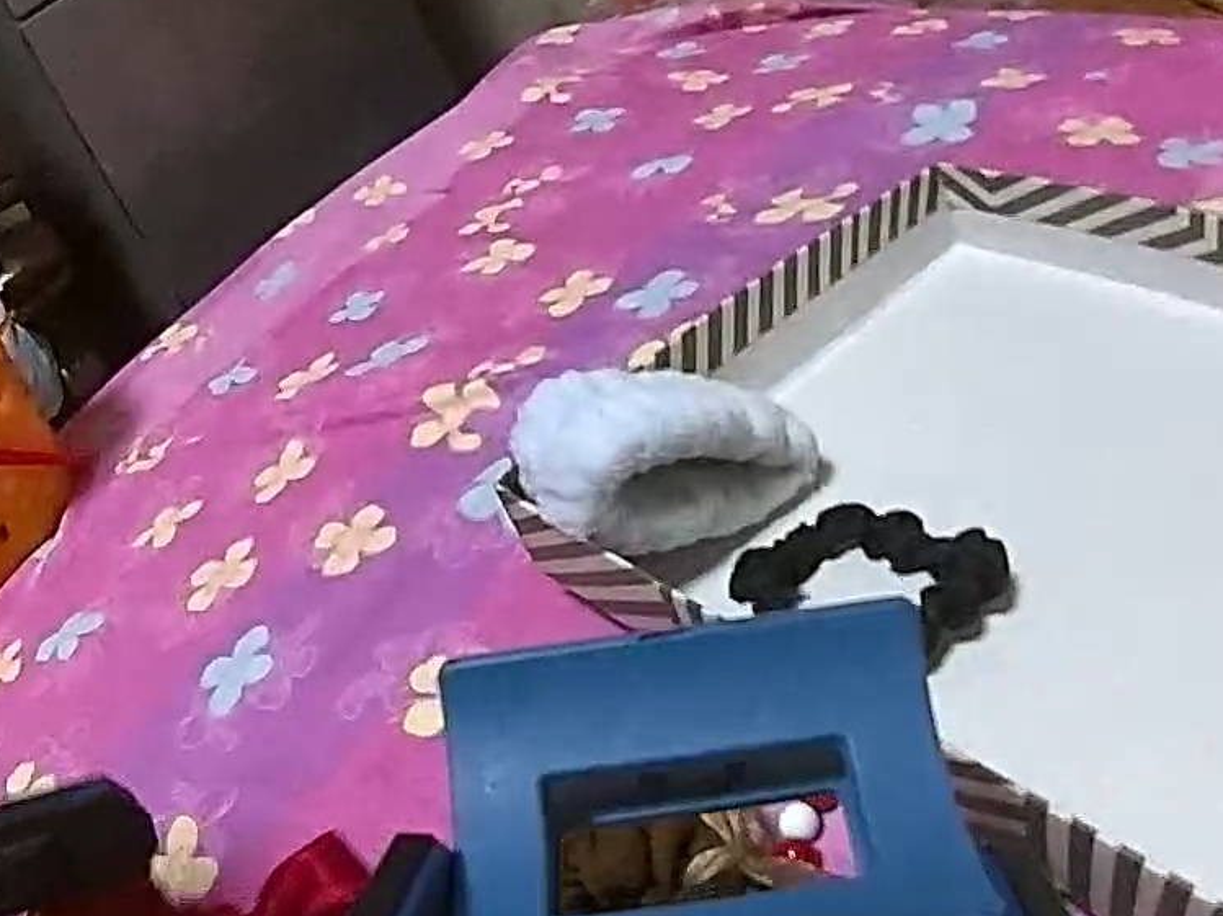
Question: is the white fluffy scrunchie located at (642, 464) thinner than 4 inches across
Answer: yes

